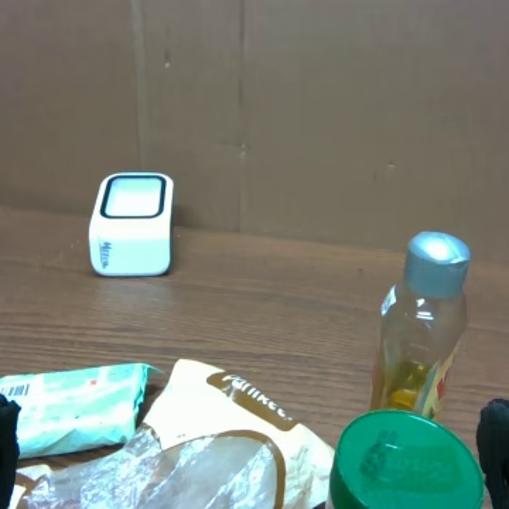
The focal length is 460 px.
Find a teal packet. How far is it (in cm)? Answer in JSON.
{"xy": [72, 406], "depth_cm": 31.0}
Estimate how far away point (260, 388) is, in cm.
36.7
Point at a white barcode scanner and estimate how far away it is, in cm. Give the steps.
Pixel: (133, 224)
Edge pixels: (89, 224), (171, 224)
Size in the image = 171 - 89 = 82 px
Actual size ~ 9.0 cm
Distance from the camera = focal length * actual size / size in the image = 460 * 9.0 / 82 = 50.5 cm
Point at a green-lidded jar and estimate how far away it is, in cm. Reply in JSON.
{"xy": [405, 460], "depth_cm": 20.8}
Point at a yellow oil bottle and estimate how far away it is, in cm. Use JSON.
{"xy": [424, 332], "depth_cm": 23.8}
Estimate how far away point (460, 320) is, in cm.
23.9
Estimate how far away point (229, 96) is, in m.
0.578
